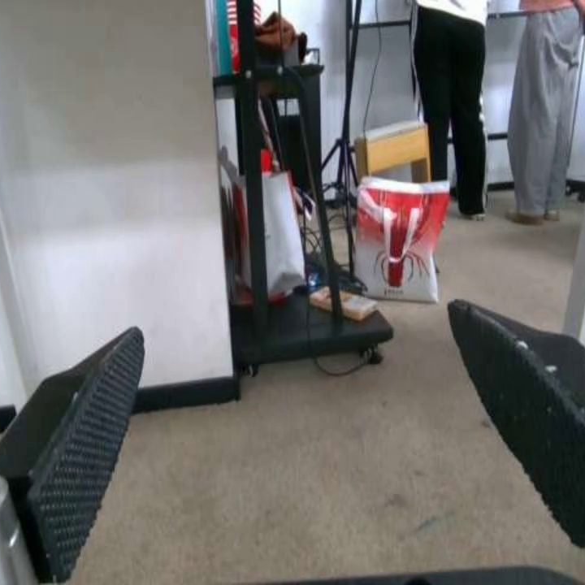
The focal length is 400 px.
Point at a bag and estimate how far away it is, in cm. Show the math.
Pixel: (400, 220)
Edge pixels: (355, 236), (436, 241)
Size in pixels = √((436 - 355)² + (241 - 236)²) = 81 px
Real size ≈ 26.0 cm
Distance from the camera = focal length × real size / size in pixels = 400 × 26.0 / 81 = 128.4 cm
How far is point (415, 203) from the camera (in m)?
1.288
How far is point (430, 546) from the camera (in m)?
0.582
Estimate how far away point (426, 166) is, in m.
2.122
